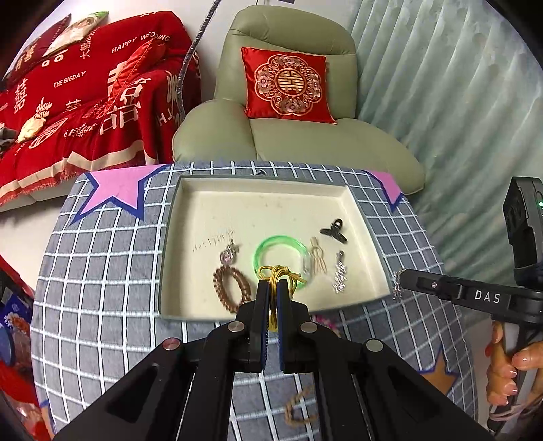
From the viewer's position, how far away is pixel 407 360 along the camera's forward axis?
220 mm

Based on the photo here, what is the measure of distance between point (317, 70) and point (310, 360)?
1.072m

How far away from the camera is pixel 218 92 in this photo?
84.1 centimetres

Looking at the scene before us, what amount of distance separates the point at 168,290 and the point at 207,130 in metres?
0.500

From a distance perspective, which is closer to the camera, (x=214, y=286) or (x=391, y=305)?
(x=214, y=286)

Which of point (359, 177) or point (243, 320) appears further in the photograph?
point (359, 177)

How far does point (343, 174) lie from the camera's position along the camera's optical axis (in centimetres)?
43.7

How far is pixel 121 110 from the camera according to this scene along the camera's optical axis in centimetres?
47.4

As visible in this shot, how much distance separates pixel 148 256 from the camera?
0.798 feet

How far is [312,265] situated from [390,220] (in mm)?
227

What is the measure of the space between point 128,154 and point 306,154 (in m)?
0.647

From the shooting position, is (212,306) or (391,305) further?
(391,305)

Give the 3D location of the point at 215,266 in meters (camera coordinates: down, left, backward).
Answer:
(0.042, 0.073, -0.254)

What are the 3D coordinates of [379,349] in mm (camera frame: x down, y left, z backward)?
(44, -39, -62)

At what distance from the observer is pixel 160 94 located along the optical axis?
0.513 m

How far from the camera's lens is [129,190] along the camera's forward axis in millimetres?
300

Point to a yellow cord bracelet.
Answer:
(280, 273)

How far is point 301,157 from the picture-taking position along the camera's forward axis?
0.627 metres

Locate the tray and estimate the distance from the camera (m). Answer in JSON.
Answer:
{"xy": [272, 190], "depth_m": 0.345}
